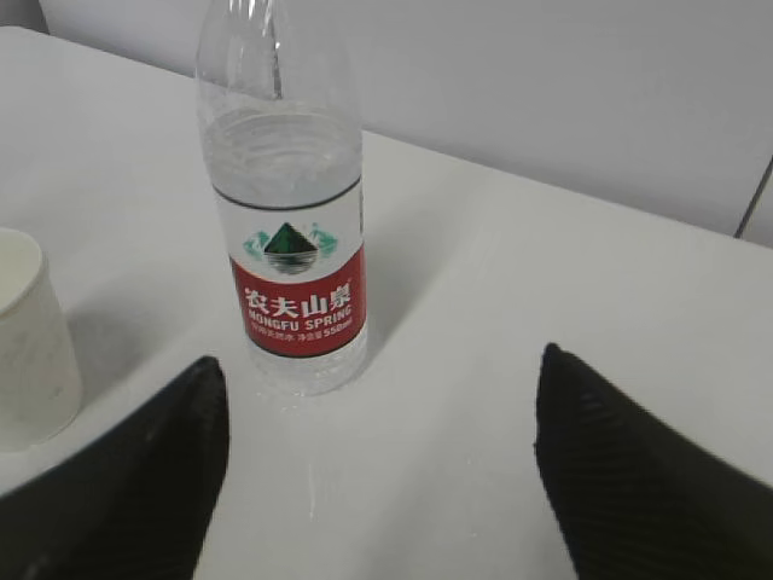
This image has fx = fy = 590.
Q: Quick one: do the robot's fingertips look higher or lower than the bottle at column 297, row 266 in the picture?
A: lower
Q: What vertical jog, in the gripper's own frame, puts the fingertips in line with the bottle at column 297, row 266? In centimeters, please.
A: down: 2.9
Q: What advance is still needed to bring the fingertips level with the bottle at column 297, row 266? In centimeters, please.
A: 12.8
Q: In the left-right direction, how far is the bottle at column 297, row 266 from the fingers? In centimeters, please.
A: left: 3.4
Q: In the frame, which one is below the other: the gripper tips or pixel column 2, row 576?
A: pixel column 2, row 576
